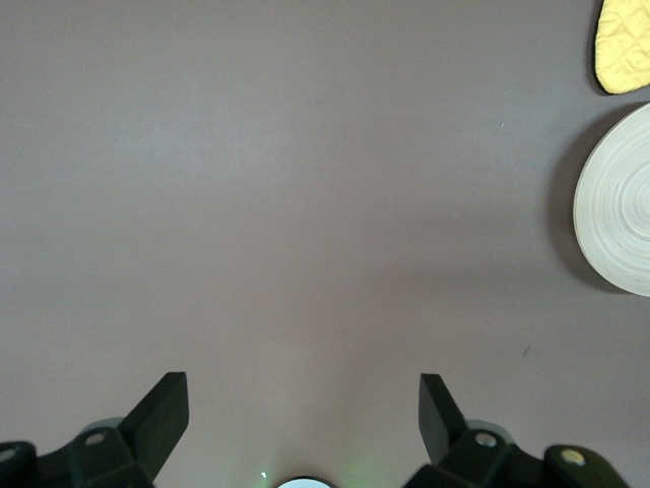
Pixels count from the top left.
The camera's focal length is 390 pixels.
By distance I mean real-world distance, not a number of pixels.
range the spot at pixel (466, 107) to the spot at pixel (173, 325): 591mm
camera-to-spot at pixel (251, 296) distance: 656mm
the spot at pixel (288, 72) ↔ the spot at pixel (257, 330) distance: 415mm
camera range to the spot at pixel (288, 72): 588mm
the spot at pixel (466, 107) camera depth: 593mm
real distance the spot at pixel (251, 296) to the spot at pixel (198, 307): 93mm
